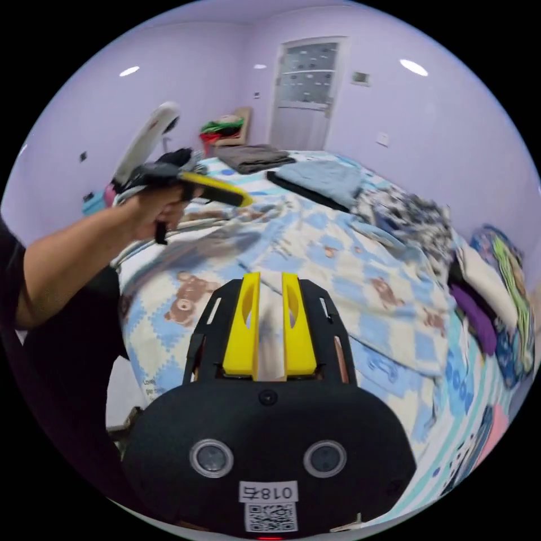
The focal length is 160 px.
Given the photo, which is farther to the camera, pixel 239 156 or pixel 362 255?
pixel 239 156

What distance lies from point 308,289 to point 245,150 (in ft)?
2.807

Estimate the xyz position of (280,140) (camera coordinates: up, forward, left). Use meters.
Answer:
(1.598, 1.469, -0.128)

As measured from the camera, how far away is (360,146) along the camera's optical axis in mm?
915

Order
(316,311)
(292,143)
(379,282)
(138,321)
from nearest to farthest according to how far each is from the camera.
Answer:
(316,311) → (138,321) → (379,282) → (292,143)

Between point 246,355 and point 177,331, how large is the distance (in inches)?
6.81

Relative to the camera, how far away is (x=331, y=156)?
101.7 centimetres

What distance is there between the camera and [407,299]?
258 mm

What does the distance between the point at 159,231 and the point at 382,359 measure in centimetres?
38.8

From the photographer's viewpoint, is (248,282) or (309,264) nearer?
(248,282)

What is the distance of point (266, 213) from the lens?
0.364 meters

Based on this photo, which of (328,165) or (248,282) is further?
(328,165)

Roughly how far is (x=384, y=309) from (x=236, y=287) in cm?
27.7

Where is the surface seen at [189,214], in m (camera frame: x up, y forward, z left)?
(0.138, 0.314, 0.179)

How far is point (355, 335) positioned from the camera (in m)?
0.210

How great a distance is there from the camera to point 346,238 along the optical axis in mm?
360

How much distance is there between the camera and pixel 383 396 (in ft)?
0.494

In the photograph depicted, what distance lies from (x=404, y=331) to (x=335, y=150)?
5.150ft

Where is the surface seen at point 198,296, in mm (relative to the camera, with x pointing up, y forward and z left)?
(-29, 218, 104)

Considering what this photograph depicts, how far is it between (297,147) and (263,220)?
64.97 inches

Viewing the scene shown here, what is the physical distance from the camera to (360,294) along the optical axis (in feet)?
0.852

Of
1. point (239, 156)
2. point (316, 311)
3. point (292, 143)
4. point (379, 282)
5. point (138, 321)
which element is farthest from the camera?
point (292, 143)

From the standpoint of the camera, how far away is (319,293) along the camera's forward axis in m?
0.097
